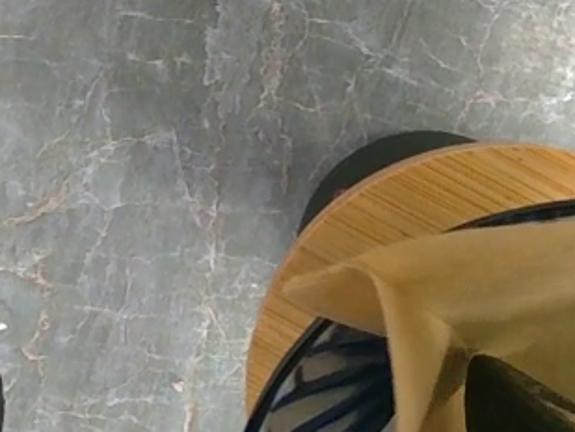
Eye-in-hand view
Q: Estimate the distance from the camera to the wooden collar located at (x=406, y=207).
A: About 0.173 metres
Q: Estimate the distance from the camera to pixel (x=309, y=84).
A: About 0.294 metres
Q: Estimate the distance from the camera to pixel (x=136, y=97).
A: About 0.298 metres
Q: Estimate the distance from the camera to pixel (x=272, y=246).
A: About 0.304 metres
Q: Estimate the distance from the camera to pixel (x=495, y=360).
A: About 0.137 metres
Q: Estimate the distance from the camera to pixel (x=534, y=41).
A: About 0.289 metres
